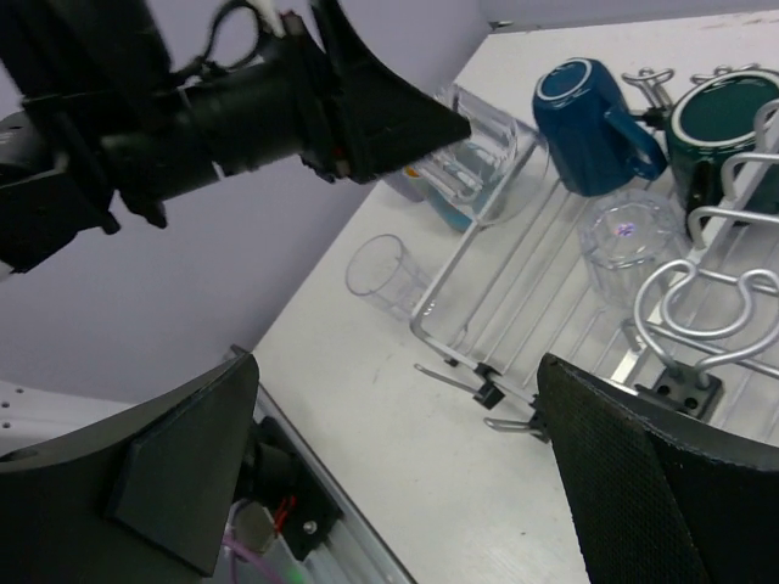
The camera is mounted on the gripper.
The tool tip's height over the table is 315 mm.
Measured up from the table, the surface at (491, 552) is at 0 mm.
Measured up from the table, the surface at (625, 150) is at 91 mm.
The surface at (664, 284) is 243 mm above the table.
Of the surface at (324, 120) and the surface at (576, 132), the surface at (324, 120) is higher.
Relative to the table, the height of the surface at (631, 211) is 133 mm.
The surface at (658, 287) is 243 mm above the table.
